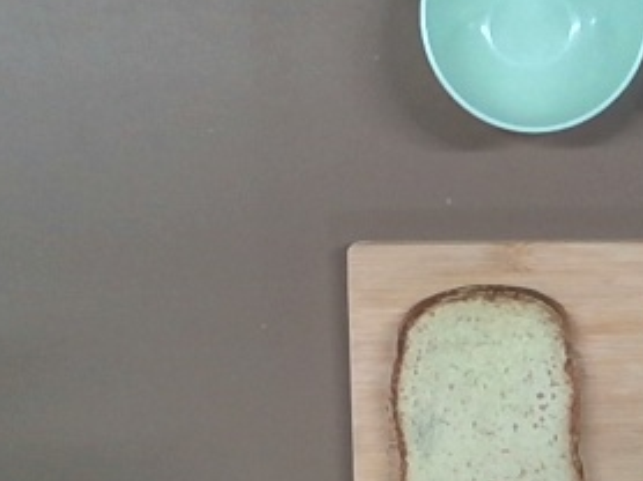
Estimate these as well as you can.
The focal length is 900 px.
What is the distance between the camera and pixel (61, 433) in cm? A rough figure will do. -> About 59 cm
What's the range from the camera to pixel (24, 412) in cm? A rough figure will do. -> About 59 cm
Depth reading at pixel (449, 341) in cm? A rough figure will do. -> About 53 cm
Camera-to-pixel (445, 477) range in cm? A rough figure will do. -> About 54 cm
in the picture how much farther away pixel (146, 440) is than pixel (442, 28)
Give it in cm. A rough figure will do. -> About 9 cm
